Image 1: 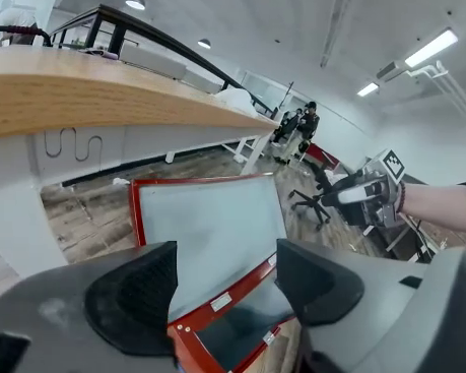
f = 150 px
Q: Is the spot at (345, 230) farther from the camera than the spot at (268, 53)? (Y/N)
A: N.
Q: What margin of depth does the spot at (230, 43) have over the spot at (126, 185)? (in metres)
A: 3.38
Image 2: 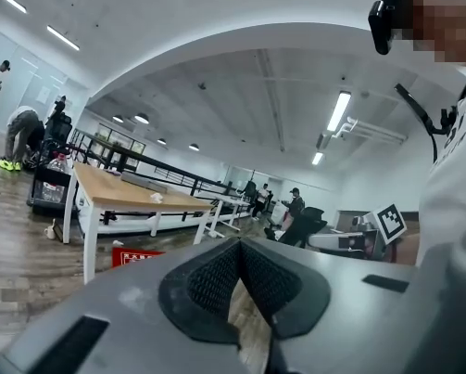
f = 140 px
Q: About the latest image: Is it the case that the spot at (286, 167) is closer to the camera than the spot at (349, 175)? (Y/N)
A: N.
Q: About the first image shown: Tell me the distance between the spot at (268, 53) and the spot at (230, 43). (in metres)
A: 1.54
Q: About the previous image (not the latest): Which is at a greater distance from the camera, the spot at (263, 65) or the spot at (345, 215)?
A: spot at (263, 65)
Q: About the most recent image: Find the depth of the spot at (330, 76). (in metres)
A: 1.73
